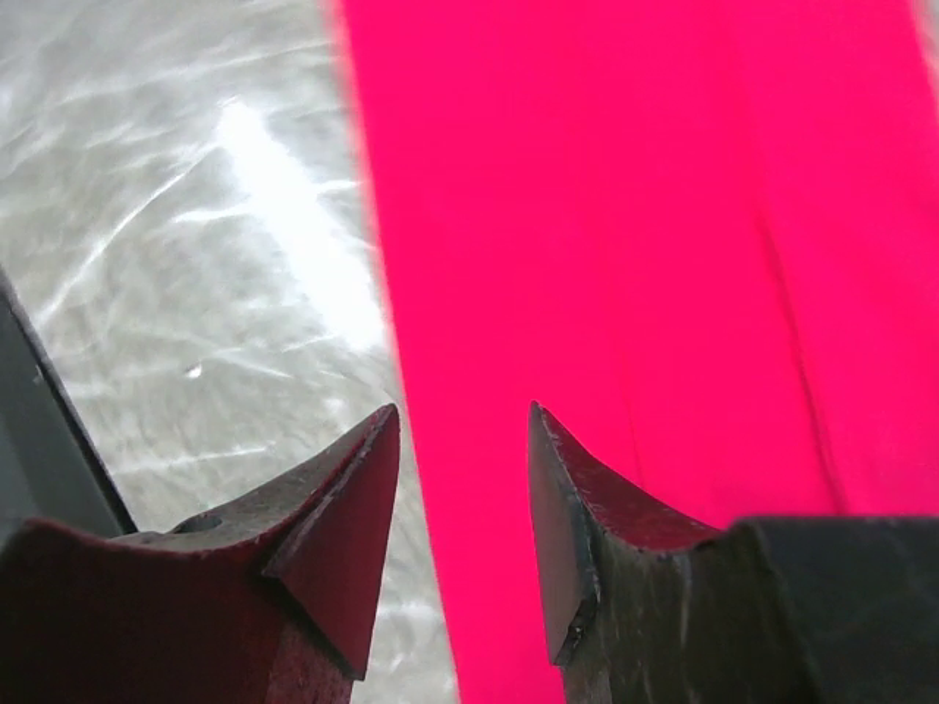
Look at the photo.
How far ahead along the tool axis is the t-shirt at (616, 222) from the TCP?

139 millimeters

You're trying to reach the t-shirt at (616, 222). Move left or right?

Right

